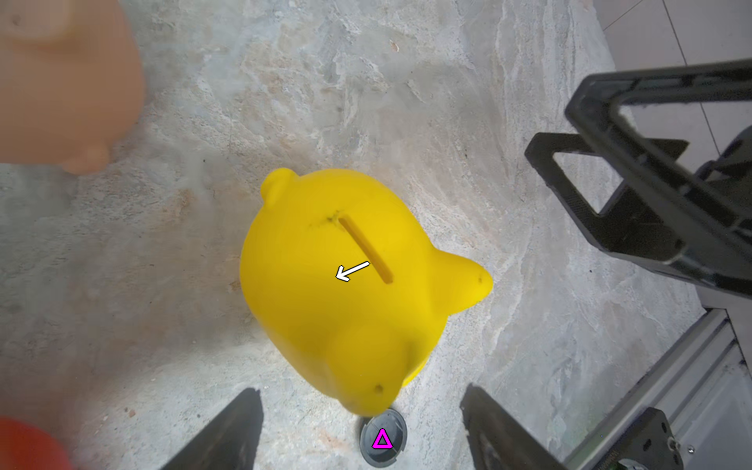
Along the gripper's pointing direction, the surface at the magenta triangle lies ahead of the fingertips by 51 millimeters.
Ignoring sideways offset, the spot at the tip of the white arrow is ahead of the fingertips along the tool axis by 30 millimeters.
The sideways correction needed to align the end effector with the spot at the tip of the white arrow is 11 millimeters to the left.
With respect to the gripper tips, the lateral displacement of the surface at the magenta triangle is 14 millimeters to the right.
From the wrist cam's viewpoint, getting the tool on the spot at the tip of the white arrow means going up.
